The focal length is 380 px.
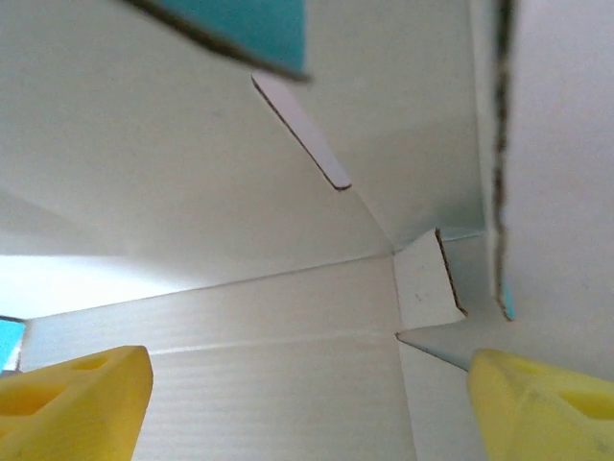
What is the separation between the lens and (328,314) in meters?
0.130

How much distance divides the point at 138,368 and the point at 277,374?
0.056m

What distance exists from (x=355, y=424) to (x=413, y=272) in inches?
2.03

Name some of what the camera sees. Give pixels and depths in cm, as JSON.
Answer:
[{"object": "white floor panel", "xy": [269, 317], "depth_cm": 13.9}]

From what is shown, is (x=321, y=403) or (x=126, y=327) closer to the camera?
(x=321, y=403)

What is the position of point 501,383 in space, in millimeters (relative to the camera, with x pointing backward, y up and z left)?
(-80, -33, -42)

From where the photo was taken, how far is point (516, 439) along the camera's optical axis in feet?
0.244

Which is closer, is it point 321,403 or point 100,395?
point 100,395

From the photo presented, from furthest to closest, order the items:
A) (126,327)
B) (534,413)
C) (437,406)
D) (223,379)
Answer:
(126,327), (223,379), (437,406), (534,413)

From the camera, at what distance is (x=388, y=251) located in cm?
12.4

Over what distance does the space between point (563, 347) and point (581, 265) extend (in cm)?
2.3

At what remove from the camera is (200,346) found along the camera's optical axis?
0.149 m

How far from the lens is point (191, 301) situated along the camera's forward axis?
156mm

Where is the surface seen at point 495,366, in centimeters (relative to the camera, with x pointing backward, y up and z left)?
(-8.2, -3.0, -4.2)

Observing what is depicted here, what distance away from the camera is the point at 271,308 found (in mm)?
139

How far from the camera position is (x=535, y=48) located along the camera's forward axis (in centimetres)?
11.8

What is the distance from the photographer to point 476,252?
0.369 ft

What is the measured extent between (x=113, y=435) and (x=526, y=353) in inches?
4.14
